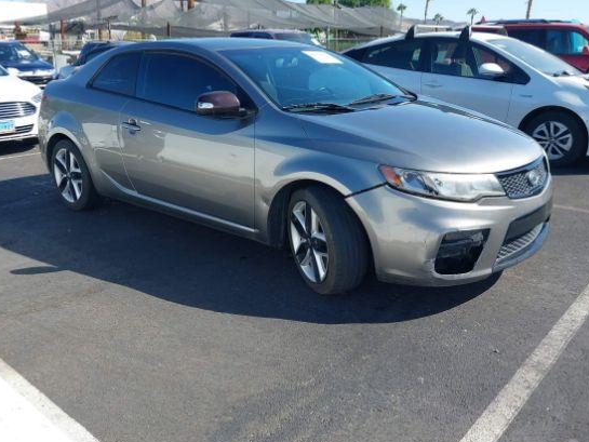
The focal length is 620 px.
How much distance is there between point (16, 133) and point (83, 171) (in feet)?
12.5

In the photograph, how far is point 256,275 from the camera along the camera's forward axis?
4.33 m

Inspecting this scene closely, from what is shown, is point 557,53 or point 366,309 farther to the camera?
point 557,53

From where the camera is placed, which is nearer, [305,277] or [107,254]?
[305,277]

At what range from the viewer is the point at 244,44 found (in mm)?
4857

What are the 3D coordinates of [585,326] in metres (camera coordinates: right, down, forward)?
(1.64, 0.60, 3.56)

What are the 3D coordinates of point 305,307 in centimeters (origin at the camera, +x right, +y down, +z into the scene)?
(7, 53, 383)

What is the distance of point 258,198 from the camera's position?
410 centimetres

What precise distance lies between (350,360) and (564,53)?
9.54m

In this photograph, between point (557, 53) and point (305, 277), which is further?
point (557, 53)

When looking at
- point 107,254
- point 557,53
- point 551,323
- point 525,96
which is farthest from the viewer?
point 557,53

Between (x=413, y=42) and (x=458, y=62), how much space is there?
2.28 feet

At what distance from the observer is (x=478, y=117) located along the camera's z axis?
14.6 ft

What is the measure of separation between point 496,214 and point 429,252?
45 cm

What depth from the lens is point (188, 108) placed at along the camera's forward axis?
455 centimetres

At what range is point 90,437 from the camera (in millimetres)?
2632

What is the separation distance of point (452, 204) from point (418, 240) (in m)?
0.27

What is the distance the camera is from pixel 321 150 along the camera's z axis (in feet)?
12.3

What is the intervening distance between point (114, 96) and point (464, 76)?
4.53 metres

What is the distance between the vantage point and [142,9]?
20733 mm

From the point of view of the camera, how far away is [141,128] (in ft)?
15.7

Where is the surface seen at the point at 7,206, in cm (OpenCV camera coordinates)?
(-283, -14, 608)

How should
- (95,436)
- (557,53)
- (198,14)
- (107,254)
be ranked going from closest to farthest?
1. (95,436)
2. (107,254)
3. (557,53)
4. (198,14)
